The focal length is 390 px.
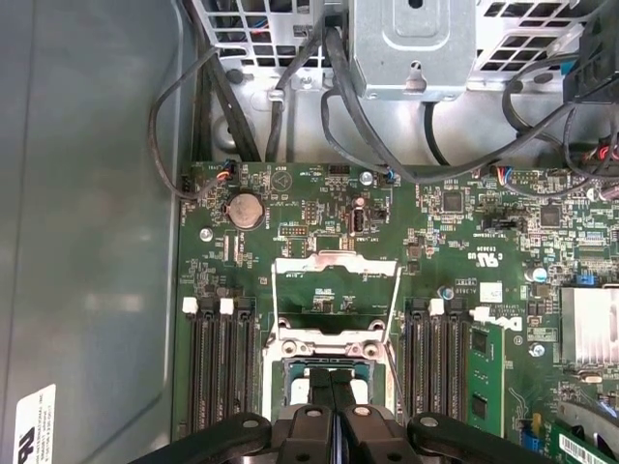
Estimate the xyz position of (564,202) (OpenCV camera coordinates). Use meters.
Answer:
(0.154, -0.020, 0.227)

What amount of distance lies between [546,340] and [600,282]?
47mm

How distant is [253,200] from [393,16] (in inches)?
4.64

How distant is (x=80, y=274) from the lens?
0.137 meters

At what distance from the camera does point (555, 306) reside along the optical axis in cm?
22.3

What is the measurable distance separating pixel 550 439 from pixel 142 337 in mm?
216

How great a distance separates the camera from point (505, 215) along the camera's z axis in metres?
0.227

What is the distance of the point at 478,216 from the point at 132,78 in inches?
7.80

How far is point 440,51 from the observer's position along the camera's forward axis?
150 mm

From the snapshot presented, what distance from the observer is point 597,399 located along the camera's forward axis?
0.718 feet

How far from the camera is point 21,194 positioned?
4.25 inches

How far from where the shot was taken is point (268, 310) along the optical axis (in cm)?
22.5

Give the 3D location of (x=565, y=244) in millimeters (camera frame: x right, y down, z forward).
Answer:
(153, 5, 225)

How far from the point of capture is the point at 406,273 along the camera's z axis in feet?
0.740

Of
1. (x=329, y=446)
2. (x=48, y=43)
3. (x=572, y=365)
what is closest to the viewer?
(x=329, y=446)

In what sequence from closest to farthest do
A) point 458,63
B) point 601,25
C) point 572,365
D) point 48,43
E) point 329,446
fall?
1. point 329,446
2. point 48,43
3. point 458,63
4. point 601,25
5. point 572,365

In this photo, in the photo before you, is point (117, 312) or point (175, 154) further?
point (175, 154)

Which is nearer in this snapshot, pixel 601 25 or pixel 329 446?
pixel 329 446

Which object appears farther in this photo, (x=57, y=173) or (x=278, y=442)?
(x=57, y=173)

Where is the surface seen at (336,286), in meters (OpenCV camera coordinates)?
(0.017, 0.029, 0.225)

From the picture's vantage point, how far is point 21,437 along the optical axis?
0.110 meters

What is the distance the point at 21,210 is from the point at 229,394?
0.154m

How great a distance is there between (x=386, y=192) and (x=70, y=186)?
16.2cm
